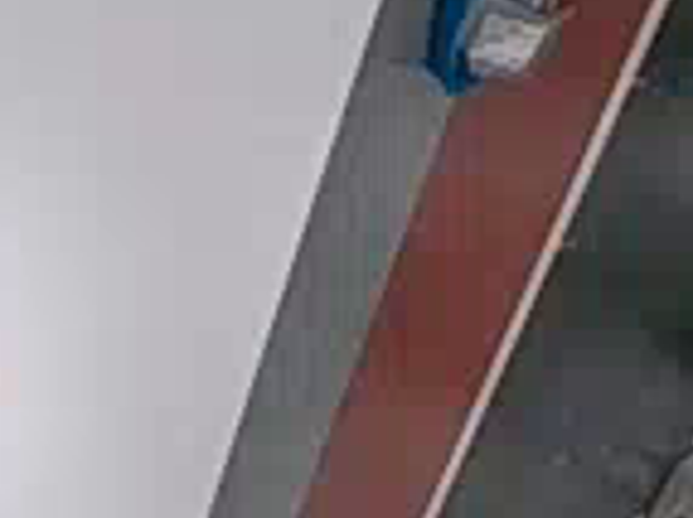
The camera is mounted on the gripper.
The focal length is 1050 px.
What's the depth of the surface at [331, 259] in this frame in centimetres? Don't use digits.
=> Two hundred twenty-five centimetres
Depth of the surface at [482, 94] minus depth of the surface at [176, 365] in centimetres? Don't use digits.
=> One hundred ninety centimetres
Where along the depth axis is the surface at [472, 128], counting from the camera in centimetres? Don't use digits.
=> Two hundred fifty centimetres
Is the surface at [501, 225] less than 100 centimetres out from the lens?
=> No
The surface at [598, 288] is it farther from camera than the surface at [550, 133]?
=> Yes
